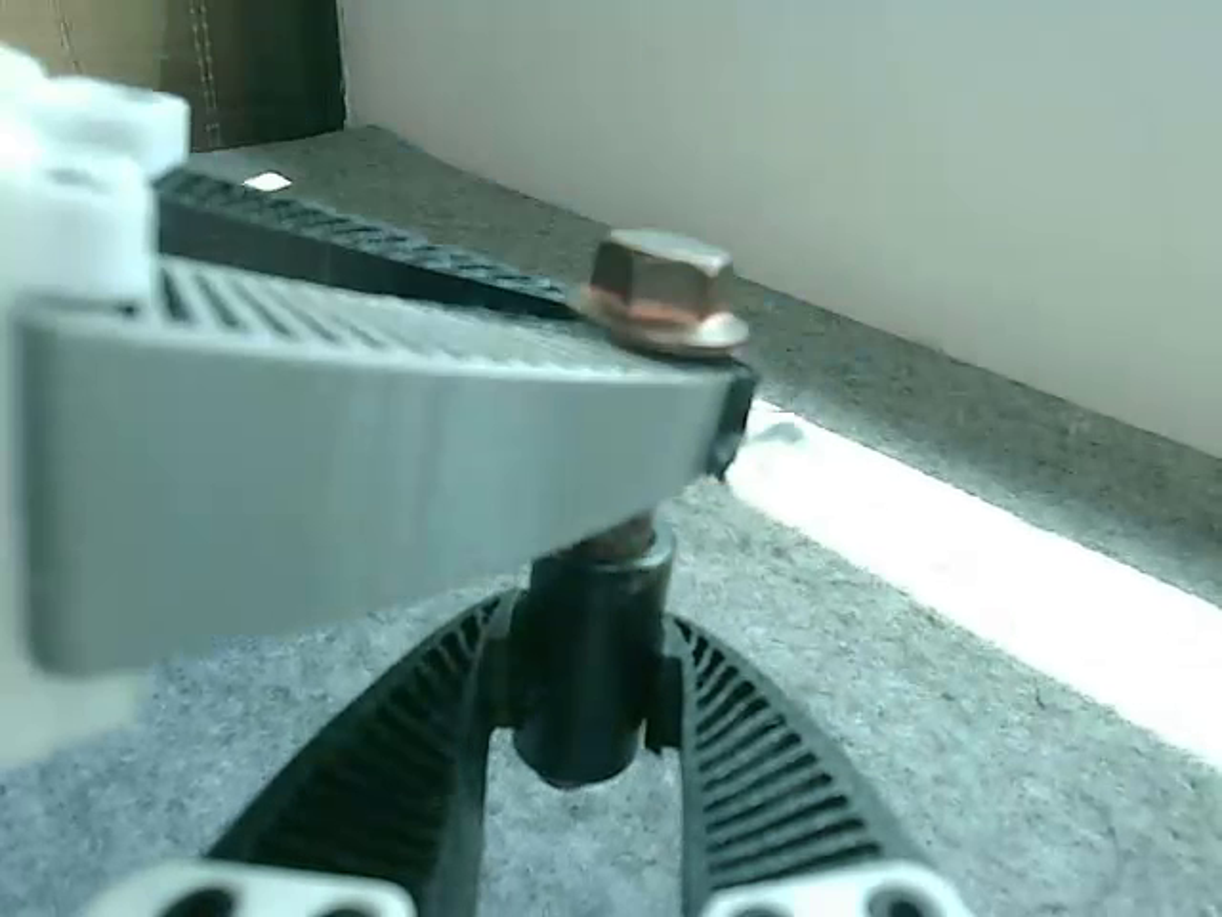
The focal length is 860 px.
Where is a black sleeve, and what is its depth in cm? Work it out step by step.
Position in the image: (583, 660)
Opposite edges: (510, 640), (659, 659)
Apparent size = sqrt((659 - 510)^2 + (659 - 640)^2) = 150 px
Real size: about 2.0 cm
Depth = focal length * real size / apparent size = 860 * 2.0 / 150 = 11.5 cm
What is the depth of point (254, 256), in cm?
9.0
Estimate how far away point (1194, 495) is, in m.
0.388
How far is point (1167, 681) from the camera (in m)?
0.294
